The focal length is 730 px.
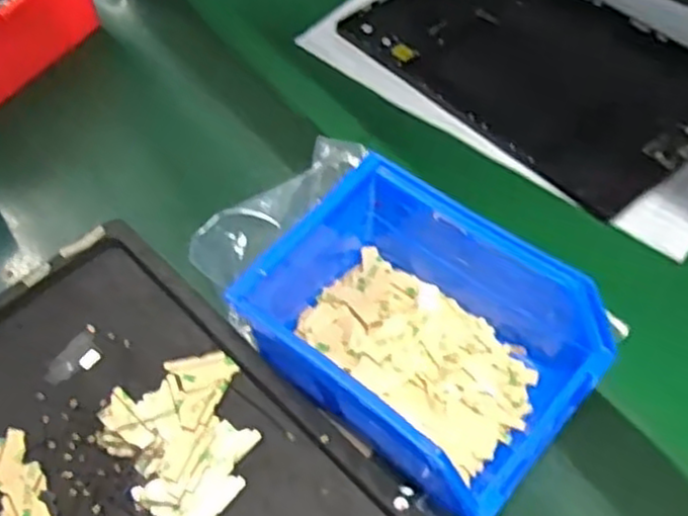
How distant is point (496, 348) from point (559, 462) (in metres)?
0.060

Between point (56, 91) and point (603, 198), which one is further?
point (56, 91)

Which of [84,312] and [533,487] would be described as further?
[84,312]

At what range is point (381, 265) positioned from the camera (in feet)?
1.313

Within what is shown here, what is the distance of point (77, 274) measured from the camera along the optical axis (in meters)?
0.399

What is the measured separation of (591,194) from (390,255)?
0.143 meters

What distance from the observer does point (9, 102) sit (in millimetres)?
522

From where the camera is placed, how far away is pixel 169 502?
321 mm

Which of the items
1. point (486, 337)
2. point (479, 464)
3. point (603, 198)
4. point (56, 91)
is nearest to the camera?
point (479, 464)

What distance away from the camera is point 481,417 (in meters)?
0.352

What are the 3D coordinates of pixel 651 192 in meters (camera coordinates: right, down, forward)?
(0.180, -0.038, 0.473)

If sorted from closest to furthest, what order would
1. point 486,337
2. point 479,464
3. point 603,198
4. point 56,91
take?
1. point 479,464
2. point 486,337
3. point 603,198
4. point 56,91

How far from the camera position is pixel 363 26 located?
22.11 inches

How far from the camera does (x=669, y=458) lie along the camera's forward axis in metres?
0.366

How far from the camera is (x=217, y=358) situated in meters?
0.367

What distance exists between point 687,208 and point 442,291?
0.565ft

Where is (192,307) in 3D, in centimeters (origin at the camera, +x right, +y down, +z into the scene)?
(-8.0, 2.6, 37.8)

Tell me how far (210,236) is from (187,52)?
22.9cm

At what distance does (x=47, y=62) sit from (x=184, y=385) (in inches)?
12.25

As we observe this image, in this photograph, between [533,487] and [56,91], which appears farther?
[56,91]

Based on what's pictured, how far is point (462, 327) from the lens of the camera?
37.7 centimetres

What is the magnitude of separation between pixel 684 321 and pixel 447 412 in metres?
0.155

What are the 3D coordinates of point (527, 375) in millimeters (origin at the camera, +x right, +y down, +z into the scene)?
(88, 58, 370)
